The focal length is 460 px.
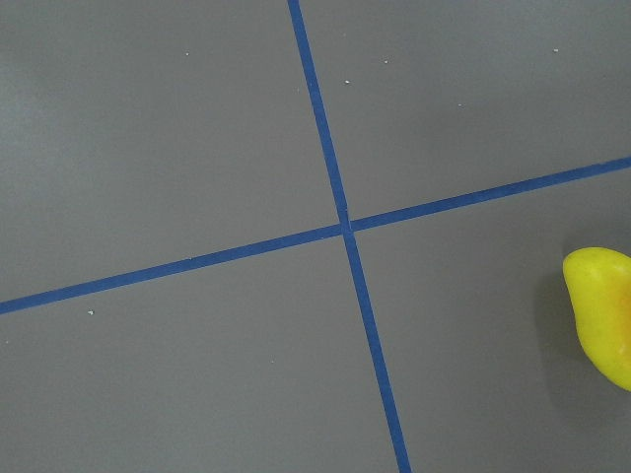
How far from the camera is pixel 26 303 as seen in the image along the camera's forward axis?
0.40 metres

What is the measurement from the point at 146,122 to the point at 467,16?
30.8 cm

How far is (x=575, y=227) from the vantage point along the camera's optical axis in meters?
0.41

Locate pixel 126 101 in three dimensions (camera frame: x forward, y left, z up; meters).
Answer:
(0.413, 0.170, 0.123)

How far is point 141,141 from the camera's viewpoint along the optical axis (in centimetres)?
41.1

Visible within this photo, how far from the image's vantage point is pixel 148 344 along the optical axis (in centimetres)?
40.1

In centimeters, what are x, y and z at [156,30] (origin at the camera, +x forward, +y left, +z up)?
(41.6, 14.5, 19.0)

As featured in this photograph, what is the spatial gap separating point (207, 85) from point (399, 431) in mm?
351

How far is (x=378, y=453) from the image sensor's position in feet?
1.30

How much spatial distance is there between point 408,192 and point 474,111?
95 millimetres

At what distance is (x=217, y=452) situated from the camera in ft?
1.30

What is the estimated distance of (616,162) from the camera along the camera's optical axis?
41.1 cm

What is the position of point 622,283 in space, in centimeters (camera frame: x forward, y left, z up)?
(35.5, -23.9, -3.5)

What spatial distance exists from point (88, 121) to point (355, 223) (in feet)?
0.84

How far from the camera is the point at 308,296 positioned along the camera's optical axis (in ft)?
1.32

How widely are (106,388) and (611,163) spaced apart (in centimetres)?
49.1

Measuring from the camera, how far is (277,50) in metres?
0.41

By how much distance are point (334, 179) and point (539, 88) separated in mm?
204
